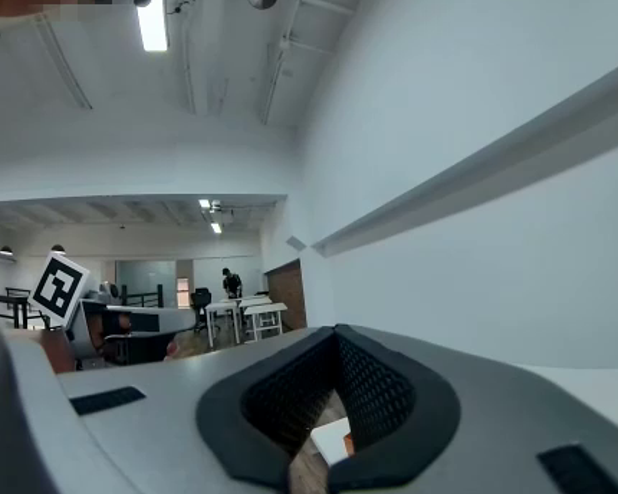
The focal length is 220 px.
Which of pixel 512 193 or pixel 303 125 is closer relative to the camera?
pixel 512 193

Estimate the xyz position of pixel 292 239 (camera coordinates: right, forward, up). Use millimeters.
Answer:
(-191, 2497, 89)

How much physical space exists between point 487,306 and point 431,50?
1179 millimetres

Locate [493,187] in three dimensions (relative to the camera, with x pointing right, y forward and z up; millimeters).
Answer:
(746, 675, 227)

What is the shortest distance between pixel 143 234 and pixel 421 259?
20.898 feet

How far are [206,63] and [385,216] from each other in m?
2.269

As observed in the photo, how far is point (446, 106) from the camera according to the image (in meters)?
0.662

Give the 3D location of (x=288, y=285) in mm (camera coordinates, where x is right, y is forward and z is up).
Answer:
(-418, 4354, -760)

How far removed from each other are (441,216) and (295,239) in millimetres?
1713

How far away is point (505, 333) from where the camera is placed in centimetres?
66.8

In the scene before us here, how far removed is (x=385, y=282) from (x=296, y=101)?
2.216 m

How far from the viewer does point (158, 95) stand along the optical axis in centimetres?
208.3

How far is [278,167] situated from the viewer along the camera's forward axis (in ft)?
8.521

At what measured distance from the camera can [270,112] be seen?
2.390 meters

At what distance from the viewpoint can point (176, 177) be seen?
221.9 centimetres

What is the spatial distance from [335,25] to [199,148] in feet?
6.519

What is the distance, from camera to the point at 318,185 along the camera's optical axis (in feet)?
6.834

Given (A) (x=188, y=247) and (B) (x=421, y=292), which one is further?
(A) (x=188, y=247)

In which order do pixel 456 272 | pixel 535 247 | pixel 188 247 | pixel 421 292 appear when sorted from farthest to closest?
pixel 188 247 > pixel 421 292 > pixel 456 272 > pixel 535 247

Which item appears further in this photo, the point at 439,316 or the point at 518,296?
the point at 439,316

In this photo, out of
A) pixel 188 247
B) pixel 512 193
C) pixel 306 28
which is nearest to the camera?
pixel 512 193

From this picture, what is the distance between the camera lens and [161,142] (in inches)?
86.82

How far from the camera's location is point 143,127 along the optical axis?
84.22 inches
